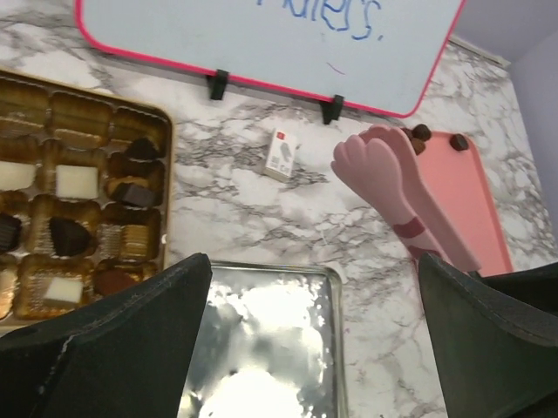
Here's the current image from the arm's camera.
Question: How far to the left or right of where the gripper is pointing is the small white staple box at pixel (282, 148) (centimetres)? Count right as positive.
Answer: -4.6

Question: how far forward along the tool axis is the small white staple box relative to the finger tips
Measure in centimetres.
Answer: 25.5

